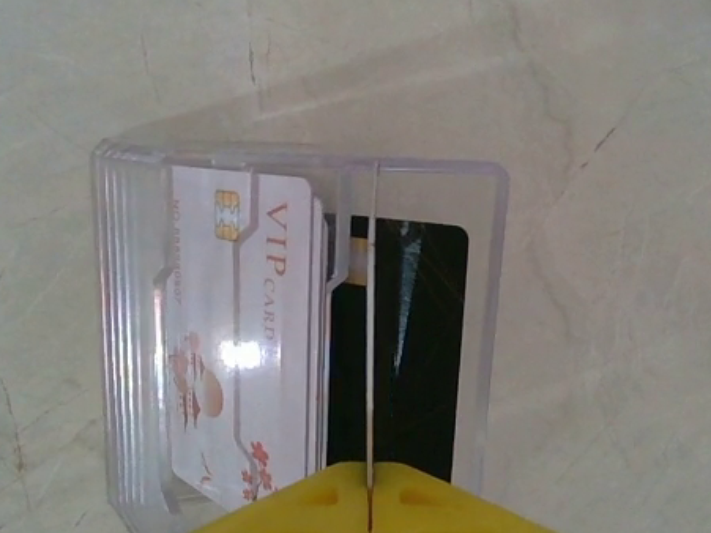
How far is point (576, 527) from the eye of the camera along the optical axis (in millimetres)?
231

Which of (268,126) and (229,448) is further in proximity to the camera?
(268,126)

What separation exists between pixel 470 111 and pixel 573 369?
0.319 feet

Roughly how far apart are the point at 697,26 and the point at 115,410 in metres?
0.22

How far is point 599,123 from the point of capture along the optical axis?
0.20m

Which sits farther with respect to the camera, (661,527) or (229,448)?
(661,527)

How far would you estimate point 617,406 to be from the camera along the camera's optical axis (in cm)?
22.5

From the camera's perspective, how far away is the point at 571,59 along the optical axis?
192 millimetres

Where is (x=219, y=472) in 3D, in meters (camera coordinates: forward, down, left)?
(0.146, 0.048, 0.032)

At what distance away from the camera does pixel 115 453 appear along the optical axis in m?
0.17

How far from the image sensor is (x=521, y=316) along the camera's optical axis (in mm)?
205

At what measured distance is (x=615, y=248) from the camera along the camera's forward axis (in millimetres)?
211

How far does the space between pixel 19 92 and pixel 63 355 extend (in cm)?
6.9

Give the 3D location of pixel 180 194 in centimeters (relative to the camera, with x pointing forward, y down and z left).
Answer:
(14.1, -1.6, 4.0)

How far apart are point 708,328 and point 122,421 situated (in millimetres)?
207

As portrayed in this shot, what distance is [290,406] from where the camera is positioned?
0.400 feet

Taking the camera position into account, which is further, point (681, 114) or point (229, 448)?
point (681, 114)

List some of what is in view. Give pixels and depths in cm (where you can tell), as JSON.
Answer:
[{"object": "edge-on card", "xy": [371, 297]}, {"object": "dark card", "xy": [431, 344]}, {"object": "credit cards", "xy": [257, 328], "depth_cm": 12.6}, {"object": "clear box", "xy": [133, 360]}]
